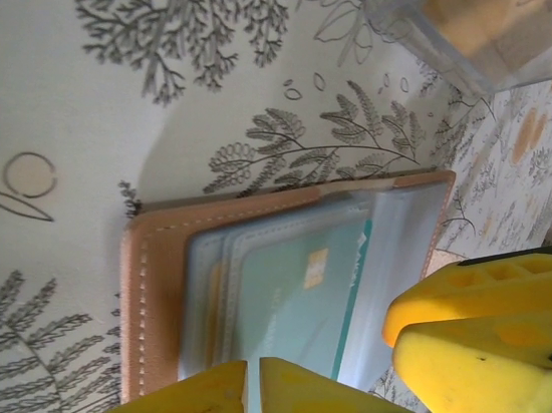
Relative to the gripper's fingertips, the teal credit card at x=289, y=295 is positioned 1.0 cm to the right, 1.0 cm up and 2.0 cm forward.
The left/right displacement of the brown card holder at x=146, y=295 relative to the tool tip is 2.2 cm to the left.
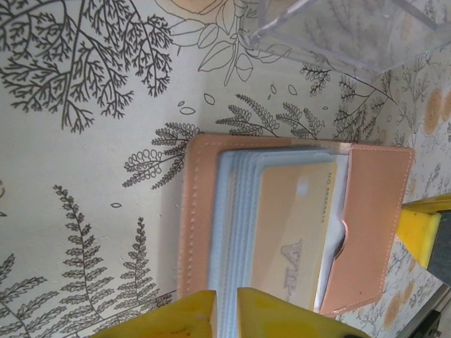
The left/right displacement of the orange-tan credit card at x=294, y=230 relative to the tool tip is 3.1 cm to the right.
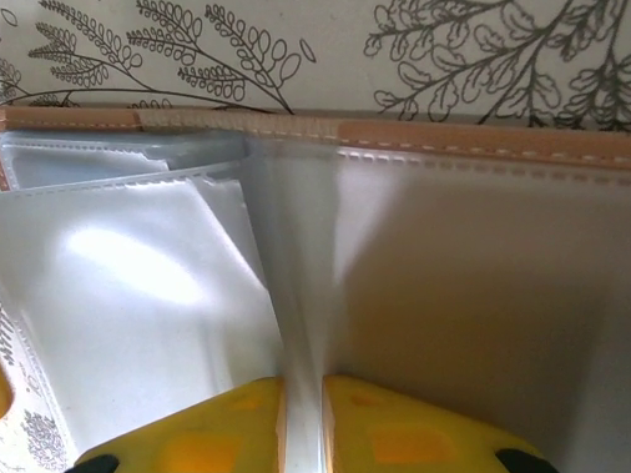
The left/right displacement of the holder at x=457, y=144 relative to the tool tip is 2.0 cm to the right.
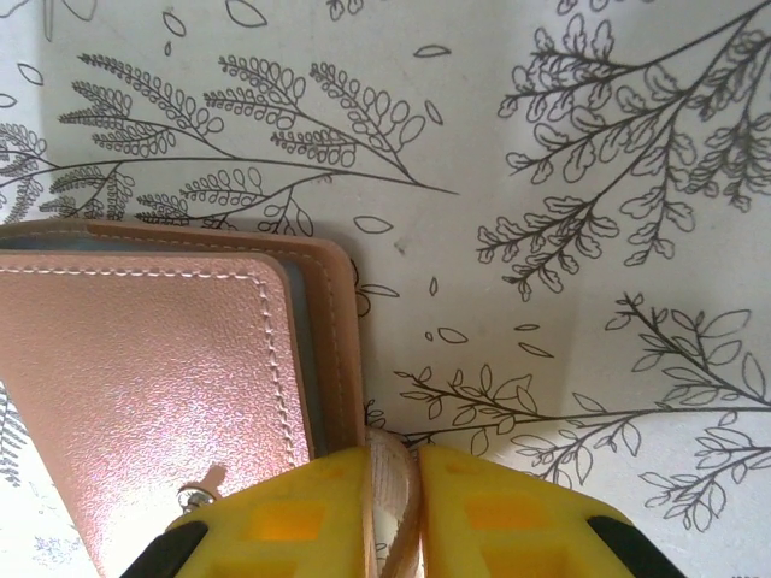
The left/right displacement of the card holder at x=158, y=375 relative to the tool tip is 4.2 cm to the left.
